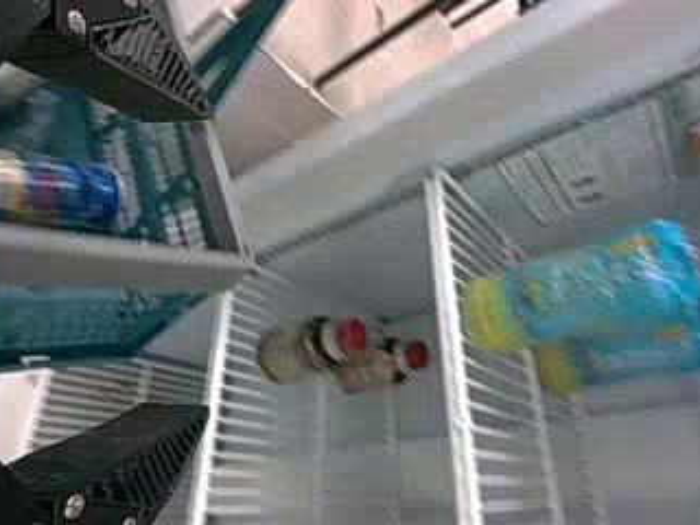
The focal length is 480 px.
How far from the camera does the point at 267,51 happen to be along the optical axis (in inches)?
47.69

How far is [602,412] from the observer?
22.23 inches

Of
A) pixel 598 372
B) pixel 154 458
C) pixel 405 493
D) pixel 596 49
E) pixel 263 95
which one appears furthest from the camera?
pixel 263 95

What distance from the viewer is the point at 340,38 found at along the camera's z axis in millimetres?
1559

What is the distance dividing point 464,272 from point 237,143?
1228 mm

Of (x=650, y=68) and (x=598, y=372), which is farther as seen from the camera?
(x=598, y=372)

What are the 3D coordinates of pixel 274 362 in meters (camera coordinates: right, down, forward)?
(-0.084, 0.112, 0.543)

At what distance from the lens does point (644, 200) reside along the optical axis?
0.490 metres

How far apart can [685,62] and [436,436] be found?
55.0 centimetres

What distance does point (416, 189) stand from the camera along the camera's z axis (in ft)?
1.561

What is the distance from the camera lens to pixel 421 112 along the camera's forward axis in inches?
15.33

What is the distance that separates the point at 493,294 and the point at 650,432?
0.331m

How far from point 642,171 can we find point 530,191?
0.352 ft

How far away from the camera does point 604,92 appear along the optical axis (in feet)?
1.194

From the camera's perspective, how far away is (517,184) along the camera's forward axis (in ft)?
1.542

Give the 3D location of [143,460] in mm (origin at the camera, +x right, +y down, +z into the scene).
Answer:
(-56, 54, 133)

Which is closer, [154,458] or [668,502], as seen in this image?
[154,458]
